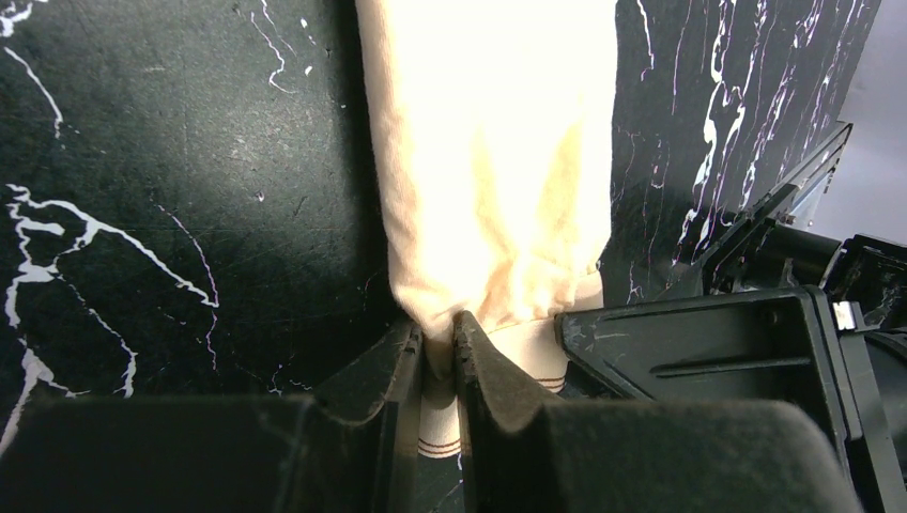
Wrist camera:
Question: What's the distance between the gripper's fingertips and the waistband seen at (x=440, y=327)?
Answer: 1.5 centimeters

